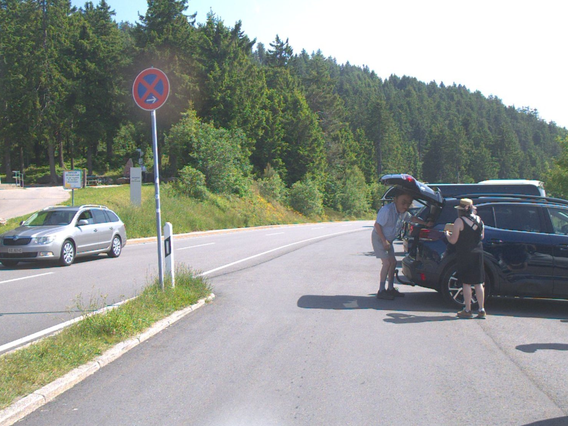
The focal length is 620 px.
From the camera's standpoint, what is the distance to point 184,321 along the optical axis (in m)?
7.92

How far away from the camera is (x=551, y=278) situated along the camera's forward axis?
916cm

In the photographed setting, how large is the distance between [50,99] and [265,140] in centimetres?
2611

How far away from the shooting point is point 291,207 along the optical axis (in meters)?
72.0

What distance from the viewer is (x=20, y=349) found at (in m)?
6.31

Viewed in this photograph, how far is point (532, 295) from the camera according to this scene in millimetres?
9262

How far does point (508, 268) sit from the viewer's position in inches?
363

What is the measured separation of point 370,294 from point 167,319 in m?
4.09

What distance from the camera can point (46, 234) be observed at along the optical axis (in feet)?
49.6

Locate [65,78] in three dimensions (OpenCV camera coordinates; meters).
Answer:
(-22.67, -13.30, 63.17)

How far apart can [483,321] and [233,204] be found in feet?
151

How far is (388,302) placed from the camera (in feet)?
32.2

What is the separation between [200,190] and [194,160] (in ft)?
21.0

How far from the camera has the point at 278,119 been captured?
255 ft

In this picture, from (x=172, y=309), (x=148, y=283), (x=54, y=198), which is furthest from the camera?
(x=54, y=198)

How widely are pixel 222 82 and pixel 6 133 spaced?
922 inches

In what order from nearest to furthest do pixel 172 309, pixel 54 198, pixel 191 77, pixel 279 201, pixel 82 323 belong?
1. pixel 82 323
2. pixel 172 309
3. pixel 54 198
4. pixel 191 77
5. pixel 279 201

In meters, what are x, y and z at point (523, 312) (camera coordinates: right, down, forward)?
(3.51, 1.40, 9.19)

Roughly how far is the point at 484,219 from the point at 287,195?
6338 cm

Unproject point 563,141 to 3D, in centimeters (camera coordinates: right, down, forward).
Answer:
(1055, -257, 2361)

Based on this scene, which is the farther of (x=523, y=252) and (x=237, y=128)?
(x=237, y=128)

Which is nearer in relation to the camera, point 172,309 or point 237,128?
point 172,309
